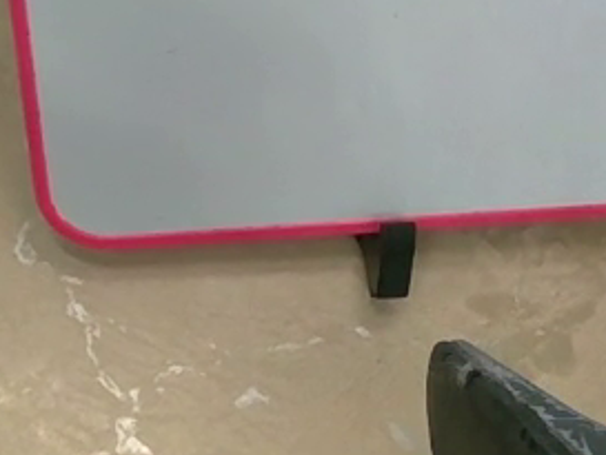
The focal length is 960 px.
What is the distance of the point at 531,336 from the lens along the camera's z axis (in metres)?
0.393

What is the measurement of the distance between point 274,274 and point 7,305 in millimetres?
106

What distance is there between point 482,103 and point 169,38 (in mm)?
116

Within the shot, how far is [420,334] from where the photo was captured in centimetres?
38.7

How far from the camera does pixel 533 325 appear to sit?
395 mm

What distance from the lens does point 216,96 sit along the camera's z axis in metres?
0.340

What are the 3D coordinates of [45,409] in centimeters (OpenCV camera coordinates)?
(-9.8, 6.9, 35.7)

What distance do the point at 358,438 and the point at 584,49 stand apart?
6.55 inches

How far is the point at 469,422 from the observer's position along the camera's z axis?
0.128 meters

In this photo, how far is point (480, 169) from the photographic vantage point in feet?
1.200

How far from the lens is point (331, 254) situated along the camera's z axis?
393 millimetres

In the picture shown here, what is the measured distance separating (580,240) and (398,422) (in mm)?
111

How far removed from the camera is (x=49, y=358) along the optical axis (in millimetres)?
364

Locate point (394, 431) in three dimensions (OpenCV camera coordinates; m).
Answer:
(0.034, 0.078, 0.374)

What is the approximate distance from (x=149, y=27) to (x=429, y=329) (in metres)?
0.163

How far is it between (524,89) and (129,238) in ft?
0.512

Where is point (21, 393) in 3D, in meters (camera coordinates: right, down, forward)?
(-0.108, 0.064, 0.358)

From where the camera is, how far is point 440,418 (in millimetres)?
143
